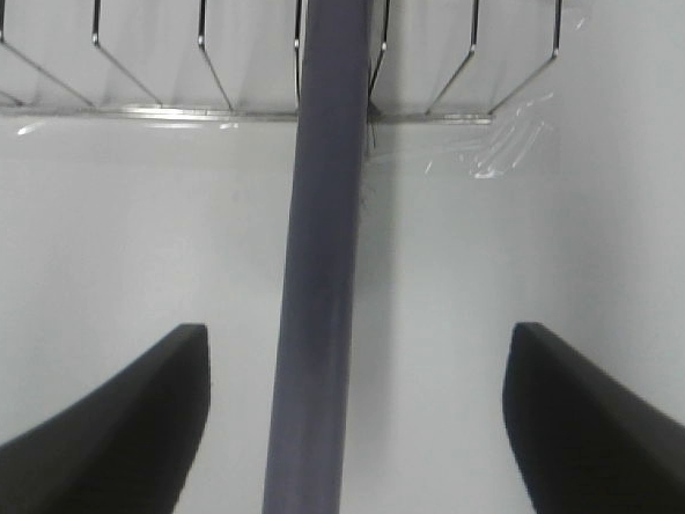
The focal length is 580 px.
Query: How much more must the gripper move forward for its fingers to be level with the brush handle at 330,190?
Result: 12.8 centimeters from the fingertips.
